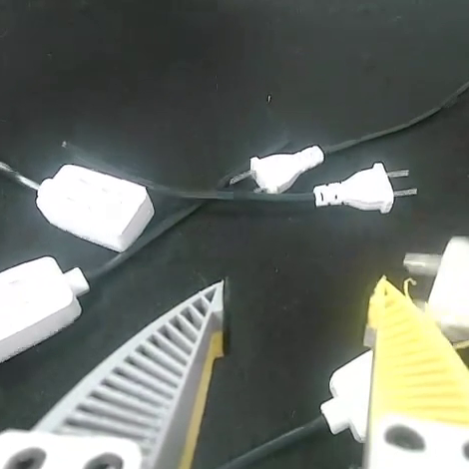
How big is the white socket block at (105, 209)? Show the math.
Physical size ≈ 5.4 cm
Opposite edges: (40, 185), (145, 224)
Apparent size = √((145 − 40)² + (224 − 185)²) = 112 px
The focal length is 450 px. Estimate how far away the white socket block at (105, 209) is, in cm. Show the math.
Depth = focal length × physical size / apparent size = 450 × 5.4 / 112 = 21.7 cm
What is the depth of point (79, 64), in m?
0.301
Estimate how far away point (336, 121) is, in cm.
27.0
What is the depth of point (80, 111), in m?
0.276
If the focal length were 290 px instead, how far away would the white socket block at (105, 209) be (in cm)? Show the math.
Depth = focal length × physical size / apparent size = 290 × 5.4 / 112 = 14.0 cm
